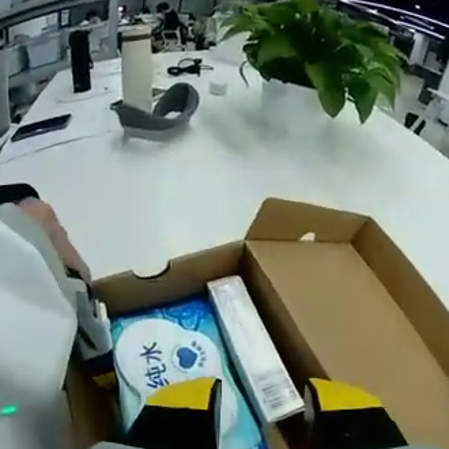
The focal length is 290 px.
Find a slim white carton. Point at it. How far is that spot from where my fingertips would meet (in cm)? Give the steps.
Where the fingertips would meet: at (278, 369), depth ≈ 12.8 cm
Slim white carton: at (255, 344), depth ≈ 19.5 cm
Ahead = object depth - fingertip depth = 19.5 - 12.8 = 6.7 cm
Right of the fingertips ≈ -1.1 cm
Down from the fingertips ≈ 1.0 cm
Total distance = √(ahead² + right² + down²) = √(6.7² + (-1.1)² + 1.0²) = 6.9 cm
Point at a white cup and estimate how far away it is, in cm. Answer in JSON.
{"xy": [138, 67], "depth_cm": 45.0}
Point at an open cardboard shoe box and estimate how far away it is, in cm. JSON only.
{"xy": [397, 316], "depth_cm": 25.5}
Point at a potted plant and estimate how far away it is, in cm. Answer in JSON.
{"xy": [321, 49], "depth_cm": 39.8}
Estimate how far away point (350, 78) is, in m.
0.44
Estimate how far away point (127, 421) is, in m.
0.15
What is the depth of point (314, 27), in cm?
38.3
